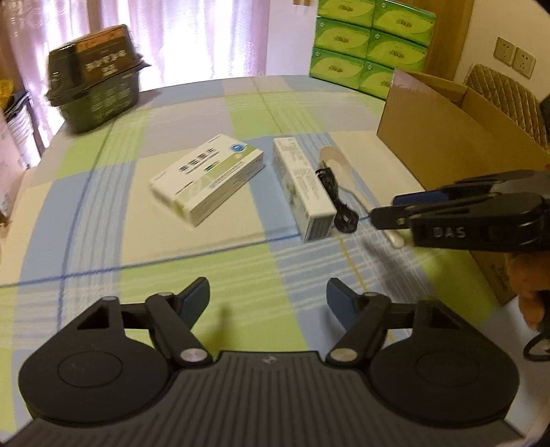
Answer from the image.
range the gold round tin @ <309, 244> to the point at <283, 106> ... not visible
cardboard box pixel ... <440, 138>
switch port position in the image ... no switch port in this image
